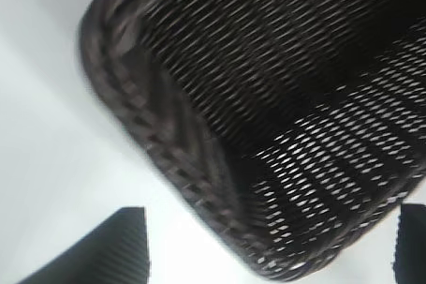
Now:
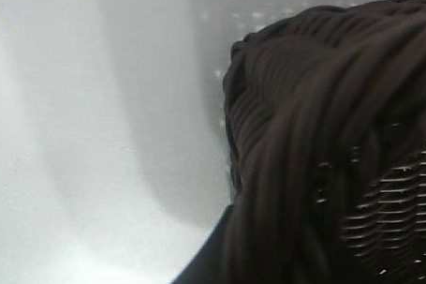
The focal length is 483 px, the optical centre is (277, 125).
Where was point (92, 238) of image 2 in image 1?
[114, 169]
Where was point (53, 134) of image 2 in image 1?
[69, 112]
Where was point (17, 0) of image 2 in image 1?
[25, 44]
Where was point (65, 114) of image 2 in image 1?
[71, 99]
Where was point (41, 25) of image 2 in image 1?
[42, 53]
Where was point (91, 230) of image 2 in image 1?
[111, 164]
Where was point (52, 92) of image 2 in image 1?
[60, 88]
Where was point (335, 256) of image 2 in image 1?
on the gripper
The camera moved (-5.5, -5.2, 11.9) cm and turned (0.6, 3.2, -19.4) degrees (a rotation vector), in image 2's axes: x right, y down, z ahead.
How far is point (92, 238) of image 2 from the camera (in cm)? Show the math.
Same point in image 1: (114, 169)
Lens distortion: small
With the camera's turn undone = (114, 169) rotated by (-0.6, -3.2, 19.4) degrees = (77, 113)
Parallax in y = 113 - 238 = -125 px
Pixels from centre = 113 - 125 = -12 px
Depth = (focal length × move down - pixels from centre × move ahead) / parallax = (483 × (-5.2) - (-12) × 11.9) / (-125) = (-2511.6 - (-142.8)) / (-125) = -2368.8 / (-125) = 19.0 cm
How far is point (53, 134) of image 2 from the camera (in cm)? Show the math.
Same point in image 1: (69, 112)
Lens distortion: small
With the camera's turn undone = (69, 112) rotated by (-0.6, -3.2, 19.4) degrees = (53, 42)
Parallax in y = 42 - 134 = -92 px
Pixels from centre = 42 - 125 = -83 px
Depth = (focal length × move down - pixels from centre × move ahead) / parallax = (483 × (-5.2) - (-83) × 11.9) / (-92) = (-2511.6 - (-987.7)) / (-92) = -1523.9 / (-92) = 16.6 cm
